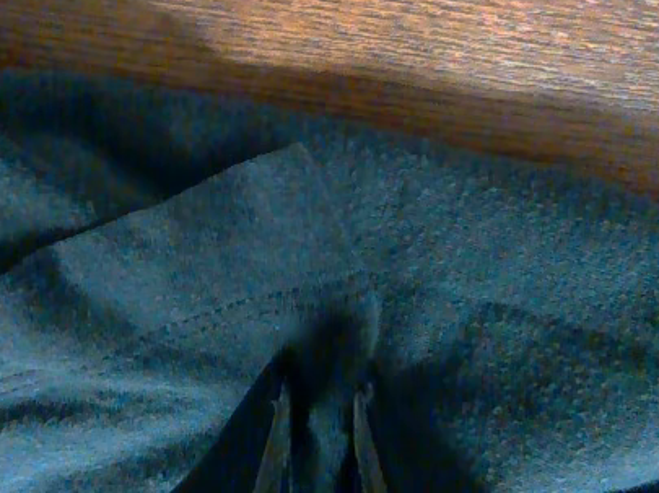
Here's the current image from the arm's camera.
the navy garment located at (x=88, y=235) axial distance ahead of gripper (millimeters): 8
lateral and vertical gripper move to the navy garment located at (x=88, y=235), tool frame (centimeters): left: 4 and up: 3
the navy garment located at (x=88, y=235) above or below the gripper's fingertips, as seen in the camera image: above
